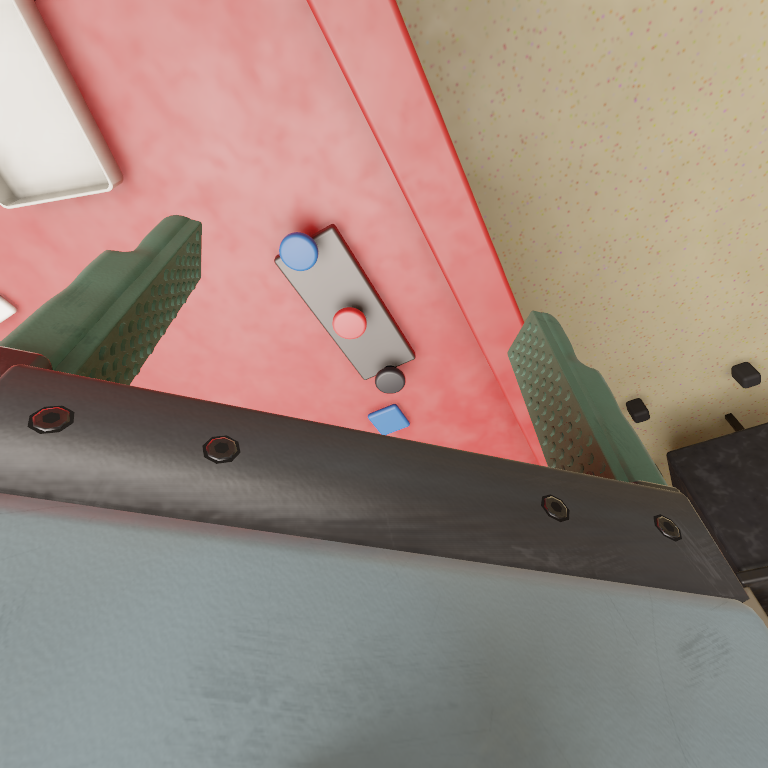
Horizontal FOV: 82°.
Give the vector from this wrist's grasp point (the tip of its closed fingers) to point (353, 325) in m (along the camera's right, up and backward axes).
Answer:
(-0.031, 0.037, -0.357)

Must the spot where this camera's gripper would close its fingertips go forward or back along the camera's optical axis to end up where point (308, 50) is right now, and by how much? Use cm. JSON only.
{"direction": "forward", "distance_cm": 22.3}

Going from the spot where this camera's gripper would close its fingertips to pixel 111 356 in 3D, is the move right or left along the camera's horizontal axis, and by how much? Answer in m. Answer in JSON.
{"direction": "left", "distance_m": 0.052}

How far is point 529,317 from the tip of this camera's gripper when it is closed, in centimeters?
5.6

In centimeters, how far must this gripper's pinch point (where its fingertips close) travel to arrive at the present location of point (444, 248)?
33.3

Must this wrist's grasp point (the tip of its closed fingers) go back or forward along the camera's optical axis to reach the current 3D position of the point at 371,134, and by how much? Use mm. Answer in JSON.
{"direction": "forward", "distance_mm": 265}

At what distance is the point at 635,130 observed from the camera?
4.334 feet

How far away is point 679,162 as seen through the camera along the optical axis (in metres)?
1.380

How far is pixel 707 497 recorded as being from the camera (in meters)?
1.632

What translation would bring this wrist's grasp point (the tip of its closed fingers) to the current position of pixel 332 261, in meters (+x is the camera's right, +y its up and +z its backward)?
(-0.052, 0.104, -0.332)

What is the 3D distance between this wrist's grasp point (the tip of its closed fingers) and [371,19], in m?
0.312

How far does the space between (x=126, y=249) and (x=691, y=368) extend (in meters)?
2.182

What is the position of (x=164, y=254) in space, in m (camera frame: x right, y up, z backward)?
(-0.057, 0.034, -0.114)

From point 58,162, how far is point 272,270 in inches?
8.71

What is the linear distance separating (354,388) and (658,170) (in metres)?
1.381

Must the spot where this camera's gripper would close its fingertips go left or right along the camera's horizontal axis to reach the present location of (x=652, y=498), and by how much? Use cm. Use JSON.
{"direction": "right", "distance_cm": 5.1}

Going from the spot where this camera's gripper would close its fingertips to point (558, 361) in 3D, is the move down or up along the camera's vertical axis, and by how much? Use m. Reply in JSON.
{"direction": "down", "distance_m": 0.024}

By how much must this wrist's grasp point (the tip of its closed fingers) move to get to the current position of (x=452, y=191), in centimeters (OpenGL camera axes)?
(7.0, 15.4, -27.0)

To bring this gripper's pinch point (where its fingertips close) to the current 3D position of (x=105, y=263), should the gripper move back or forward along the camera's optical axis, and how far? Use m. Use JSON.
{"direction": "back", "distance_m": 0.047}

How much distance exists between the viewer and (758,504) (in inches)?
60.57
